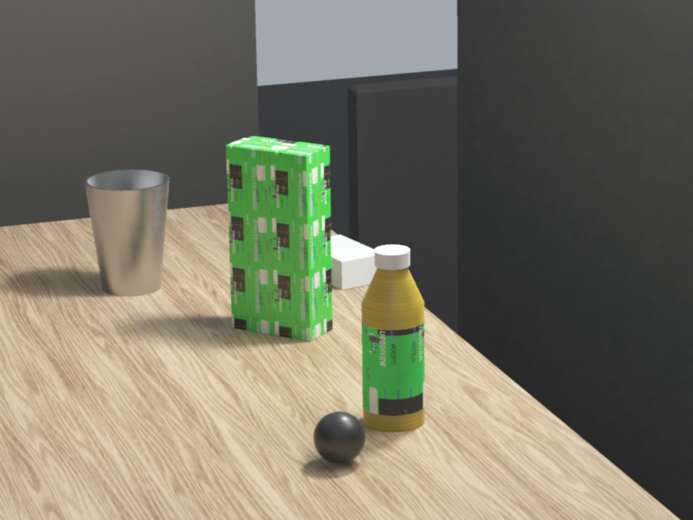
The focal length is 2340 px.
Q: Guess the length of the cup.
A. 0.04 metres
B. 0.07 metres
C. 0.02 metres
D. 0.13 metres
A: D. 0.13 metres
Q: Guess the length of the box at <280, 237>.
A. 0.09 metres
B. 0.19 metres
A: B. 0.19 metres
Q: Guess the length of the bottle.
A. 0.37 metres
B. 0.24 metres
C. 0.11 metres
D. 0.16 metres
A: D. 0.16 metres
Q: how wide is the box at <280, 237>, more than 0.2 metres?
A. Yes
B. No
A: B. No
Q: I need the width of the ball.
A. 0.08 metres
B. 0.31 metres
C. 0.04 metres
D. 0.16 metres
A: C. 0.04 metres
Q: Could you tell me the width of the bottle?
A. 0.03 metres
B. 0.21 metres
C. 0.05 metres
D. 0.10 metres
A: C. 0.05 metres
